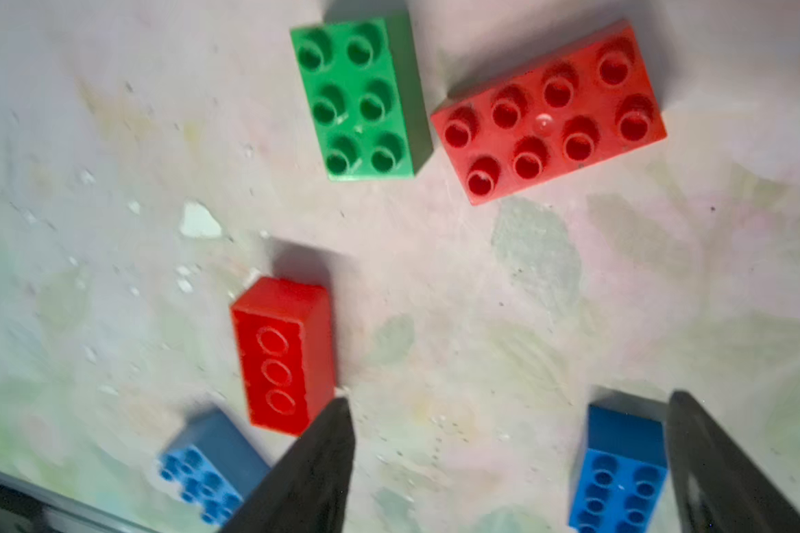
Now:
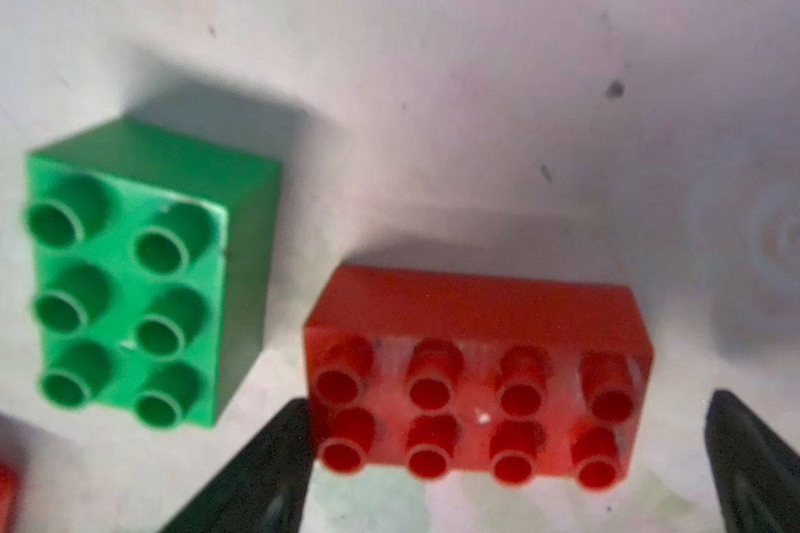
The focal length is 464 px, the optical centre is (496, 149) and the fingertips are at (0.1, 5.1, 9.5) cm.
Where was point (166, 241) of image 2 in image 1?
[359, 44]
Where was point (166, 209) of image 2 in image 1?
[355, 32]
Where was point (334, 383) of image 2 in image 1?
[455, 134]
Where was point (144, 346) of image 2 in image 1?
[366, 118]
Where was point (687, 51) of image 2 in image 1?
out of view
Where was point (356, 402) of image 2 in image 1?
[471, 144]
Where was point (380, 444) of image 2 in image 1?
[501, 173]
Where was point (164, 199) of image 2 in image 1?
[353, 23]
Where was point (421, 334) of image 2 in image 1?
[495, 86]
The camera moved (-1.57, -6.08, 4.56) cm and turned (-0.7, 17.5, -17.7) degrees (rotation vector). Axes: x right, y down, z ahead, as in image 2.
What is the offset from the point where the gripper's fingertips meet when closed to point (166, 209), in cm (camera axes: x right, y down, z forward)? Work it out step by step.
Match in image 1: (355, 32)
Lens distortion: small
Corrected for the turn = (355, 32) rotated by (0.7, -17.5, 17.7) degrees = (233, -58)
Shift in y = -58 - 209 = -267 px
Pixels from centre = -58 - 149 = -207 px
Depth = (focal length * move down - pixels from centre * move ahead) / shift = (464 * (-6.08) - (-207) * 4.56) / (-267) = (-2821.12 - (-943.92)) / (-267) = -1877.2 / (-267) = 7.0 cm
Right of the camera = (x - centre x) * depth / focal length = (166 - 496) * 7.0 / 464 = -5.0 cm
Down from the camera = (y - centre y) * depth / focal length = (209 - 149) * 7.0 / 464 = 0.9 cm
Offset = (right, down, depth) - fingertips = (-5.0, 0.9, 7.0) - (0.1, 5.1, 9.5) = (-5.1, -4.2, -2.5) cm
Would closing now pinch that exact spot? no
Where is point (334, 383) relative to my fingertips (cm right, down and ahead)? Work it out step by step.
Match in image 1: (455, 134)
Lens distortion: small
Corrected for the turn = (455, 134) rotated by (0.7, -17.5, 17.7) degrees = (314, 91)
Shift in y = 91 - 383 = -292 px
Pixels from centre = 91 - 149 = -58 px
Depth = (focal length * move down - pixels from centre * move ahead) / shift = (464 * (-6.08) - (-58) * 4.56) / (-292) = (-2821.12 - (-264.48)) / (-292) = -2556.64 / (-292) = 8.8 cm
Right of the camera ~ -3.1 cm
Down from the camera ~ 4.1 cm
Offset = (right, down, depth) - fingertips = (-3.1, 4.1, 8.8) - (0.1, 5.1, 9.5) = (-3.2, -1.0, -0.7) cm
Would closing now pinch that exact spot? maybe
